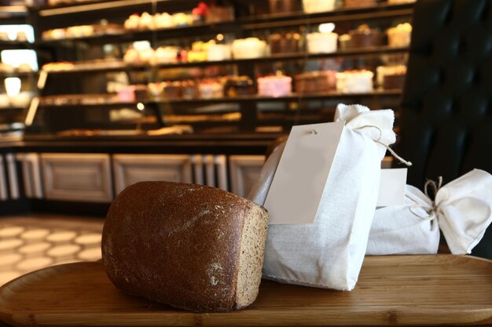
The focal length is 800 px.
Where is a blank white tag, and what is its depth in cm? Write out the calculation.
Location: (302, 173)
Edge pixels: (280, 223), (324, 123)
Size in pixels = sqrt((324 - 280)**2 + (223 - 123)**2) = 109 px
Physical size ~ 13.4 cm
Distance from the camera = focal length * physical size / size in pixels = 800 * 13.4 / 109 = 98.3 cm
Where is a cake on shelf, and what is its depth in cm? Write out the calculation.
Location: (316, 81)
Edge pixels: (295, 85), (335, 79)
Size in pixels = sqrt((335 - 295)**2 + (85 - 79)**2) = 40 px
Physical size ~ 19.2 cm
Distance from the camera = focal length * physical size / size in pixels = 800 * 19.2 / 40 = 384.0 cm
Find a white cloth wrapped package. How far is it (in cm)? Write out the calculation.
Location: (336, 208)
Edge pixels: (297, 283), (377, 110)
Size in pixels = sqrt((377 - 297)**2 + (283 - 110)**2) = 191 px
Physical size ~ 22.5 cm
Distance from the camera = focal length * physical size / size in pixels = 800 * 22.5 / 191 = 94.2 cm
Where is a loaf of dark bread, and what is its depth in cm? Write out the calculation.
Location: (185, 246)
Edge pixels: (103, 229), (262, 260)
Size in pixels = sqrt((262 - 103)**2 + (260 - 229)**2) = 162 px
Physical size ~ 18.1 cm
Distance from the camera = focal length * physical size / size in pixels = 800 * 18.1 / 162 = 89.4 cm
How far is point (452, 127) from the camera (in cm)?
142.5
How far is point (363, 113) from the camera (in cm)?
101.6
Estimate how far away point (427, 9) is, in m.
1.467
